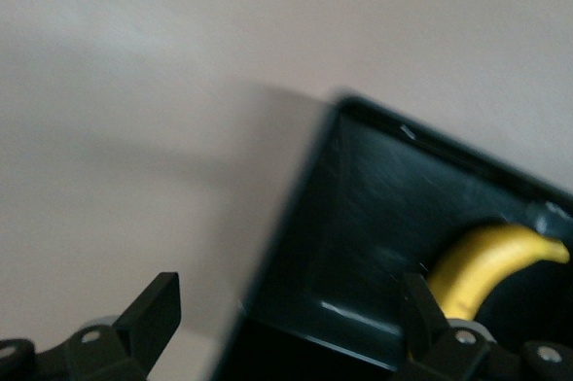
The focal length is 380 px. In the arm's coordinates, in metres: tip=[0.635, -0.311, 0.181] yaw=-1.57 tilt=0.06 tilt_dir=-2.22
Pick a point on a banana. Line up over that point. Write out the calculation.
Banana: at (482, 263)
Going straight down, the gripper lands at: (293, 195)
Offset right in the picture: about 0.162 m
Offset up in the picture: about -0.057 m
Picture right, in the arm's axes = (cos(yaw), sin(yaw)) = (cos(-1.57), sin(-1.57)) = (0.001, -1.000)
Picture up, in the arm's axes = (-sin(yaw), cos(yaw)) = (1.000, 0.001)
Move = offset right * picture right + offset up * picture up = 0.162 * (0.001, -1.000) + (-0.057) * (1.000, 0.001) = (-0.057, -0.162) m
Goal = tip + move = (0.635, -0.311) + (-0.057, -0.162) = (0.578, -0.473) m
Distance to move = sqrt((-0.057)^2 + (-0.162)^2) = 0.172 m
Lined up before moving (within 0.02 m)? 0.172 >= 0.02, so no
